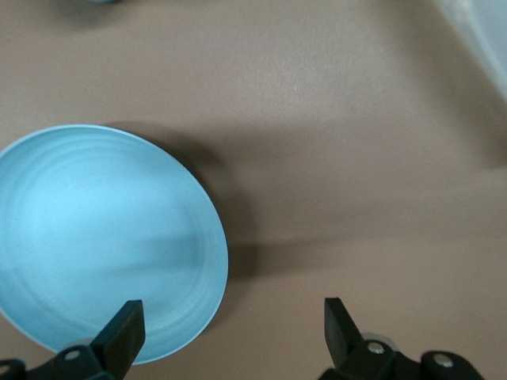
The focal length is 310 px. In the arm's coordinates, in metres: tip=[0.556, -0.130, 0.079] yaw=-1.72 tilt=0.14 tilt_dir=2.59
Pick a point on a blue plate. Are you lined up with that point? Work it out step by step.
Blue plate: pixel (108, 225)
Spot straight below the gripper: (246, 237)
Error right in the picture ≈ -0.115 m
Error up in the picture ≈ 0.011 m
Picture right, in the arm's axes = (cos(yaw), sin(yaw)) = (cos(-1.72), sin(-1.72)) = (-0.149, -0.989)
Picture up, in the arm's axes = (-sin(yaw), cos(yaw)) = (0.989, -0.149)
Move = error right × picture right + error up × picture up = -0.115 × (-0.149, -0.989) + 0.011 × (0.989, -0.149) = (0.028, 0.112) m
Target = tip + move = (0.556, -0.130) + (0.028, 0.112) = (0.584, -0.018) m
Length of the move = √(0.028² + 0.112²) = 0.115 m
Lined up (within 0.02 m)? 0.115 ≥ 0.02, so no
